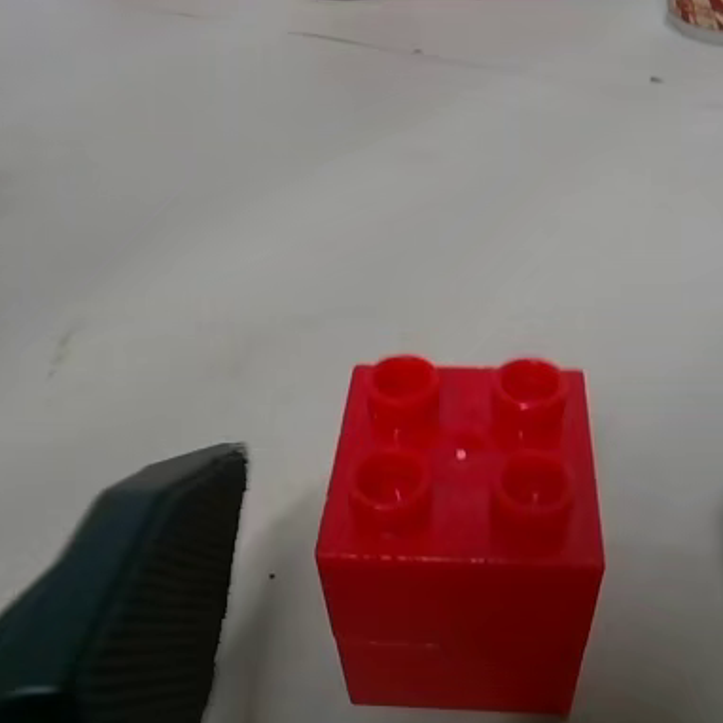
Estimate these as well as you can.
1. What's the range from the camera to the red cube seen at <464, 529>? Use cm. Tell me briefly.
About 8.3 cm.
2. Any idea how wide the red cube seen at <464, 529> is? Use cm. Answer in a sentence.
It measures about 3.1 cm.
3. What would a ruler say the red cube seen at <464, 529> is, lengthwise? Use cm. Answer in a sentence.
It's 4.6 cm long.
